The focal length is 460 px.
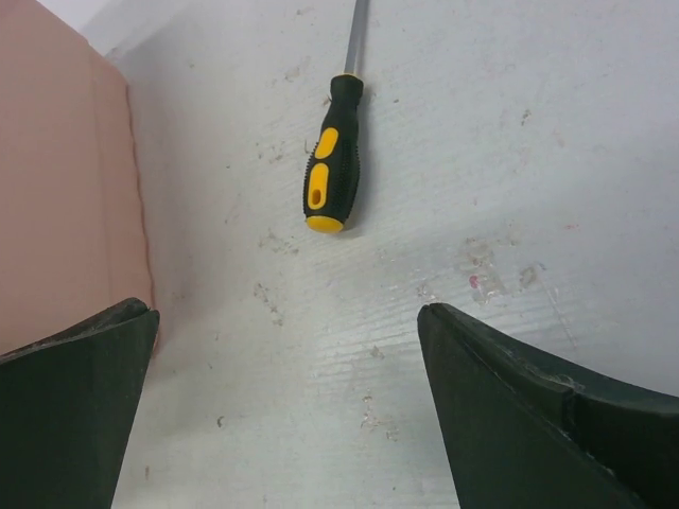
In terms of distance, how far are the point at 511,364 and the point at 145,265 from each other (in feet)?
0.837

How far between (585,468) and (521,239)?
133 mm

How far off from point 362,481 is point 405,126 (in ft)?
0.540

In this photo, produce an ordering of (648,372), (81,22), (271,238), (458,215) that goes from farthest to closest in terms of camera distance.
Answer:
1. (81,22)
2. (271,238)
3. (458,215)
4. (648,372)

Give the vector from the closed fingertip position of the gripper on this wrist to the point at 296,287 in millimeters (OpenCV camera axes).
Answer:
(-5, -1, 89)

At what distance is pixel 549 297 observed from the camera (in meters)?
0.183

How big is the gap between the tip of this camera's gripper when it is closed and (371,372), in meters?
0.076

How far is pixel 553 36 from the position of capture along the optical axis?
206mm

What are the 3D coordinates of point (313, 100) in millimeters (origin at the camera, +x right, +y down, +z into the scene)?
(-15, -88, 262)

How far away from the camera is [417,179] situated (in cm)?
22.0

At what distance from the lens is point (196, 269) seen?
274 millimetres

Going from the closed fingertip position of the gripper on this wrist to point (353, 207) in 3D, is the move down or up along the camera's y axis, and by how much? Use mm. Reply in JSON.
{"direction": "up", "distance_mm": 42}

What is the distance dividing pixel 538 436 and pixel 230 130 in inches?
10.06

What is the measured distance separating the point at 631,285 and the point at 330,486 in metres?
0.144

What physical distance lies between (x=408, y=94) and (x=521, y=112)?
0.055 m

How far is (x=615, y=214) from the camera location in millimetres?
179

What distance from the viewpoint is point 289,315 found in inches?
9.27

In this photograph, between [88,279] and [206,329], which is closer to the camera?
[88,279]

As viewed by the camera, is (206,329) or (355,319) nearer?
(355,319)

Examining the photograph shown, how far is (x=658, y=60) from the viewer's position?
185mm

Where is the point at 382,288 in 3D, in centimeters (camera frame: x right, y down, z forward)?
(1.9, 1.6, 21.5)

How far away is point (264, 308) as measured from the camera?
0.800 feet

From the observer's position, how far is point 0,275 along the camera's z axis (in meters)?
0.185

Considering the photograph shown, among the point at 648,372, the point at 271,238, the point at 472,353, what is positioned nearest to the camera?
the point at 472,353

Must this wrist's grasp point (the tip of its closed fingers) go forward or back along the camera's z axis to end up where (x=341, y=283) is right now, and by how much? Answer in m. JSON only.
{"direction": "forward", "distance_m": 0.077}

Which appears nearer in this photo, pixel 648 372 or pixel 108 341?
pixel 108 341

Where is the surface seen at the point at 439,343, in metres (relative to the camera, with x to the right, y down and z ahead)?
(0.028, 0.025, 0.135)
